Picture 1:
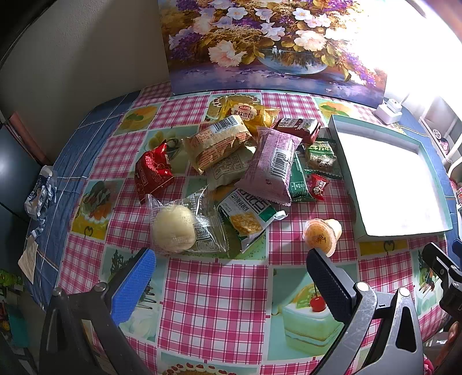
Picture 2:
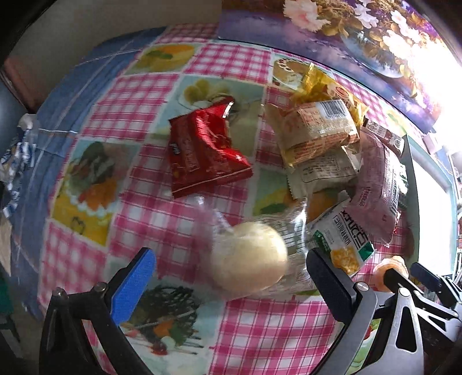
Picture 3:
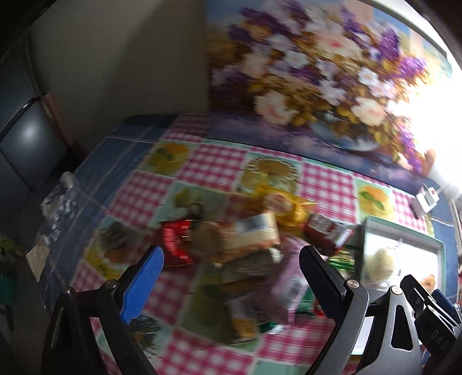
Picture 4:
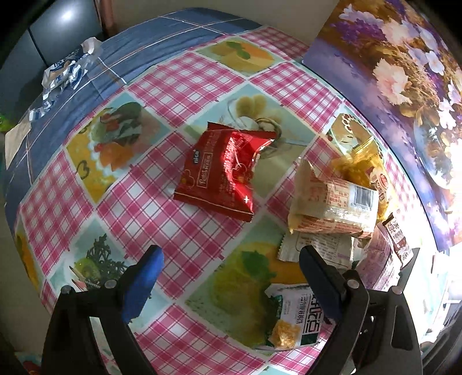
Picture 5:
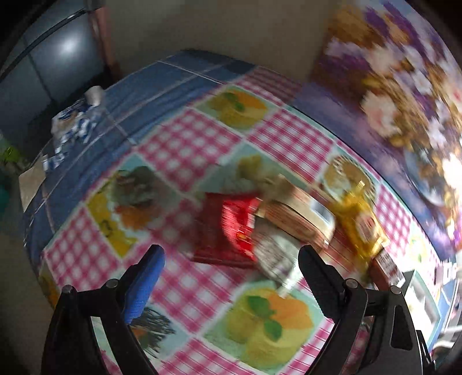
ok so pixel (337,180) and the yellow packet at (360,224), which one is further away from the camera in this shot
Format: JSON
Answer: {"value": "pixel (337,180)"}
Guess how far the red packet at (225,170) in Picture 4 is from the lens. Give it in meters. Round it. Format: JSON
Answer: {"value_m": 0.13}
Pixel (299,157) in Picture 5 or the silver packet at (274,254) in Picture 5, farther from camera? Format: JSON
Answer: {"value": "pixel (299,157) in Picture 5"}
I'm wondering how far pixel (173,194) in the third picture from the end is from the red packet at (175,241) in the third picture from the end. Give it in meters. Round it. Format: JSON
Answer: {"value_m": 0.12}
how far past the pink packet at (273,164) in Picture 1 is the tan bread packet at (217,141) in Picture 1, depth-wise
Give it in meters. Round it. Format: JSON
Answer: {"value_m": 0.04}
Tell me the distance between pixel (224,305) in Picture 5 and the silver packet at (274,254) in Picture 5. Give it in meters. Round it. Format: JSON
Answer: {"value_m": 0.08}
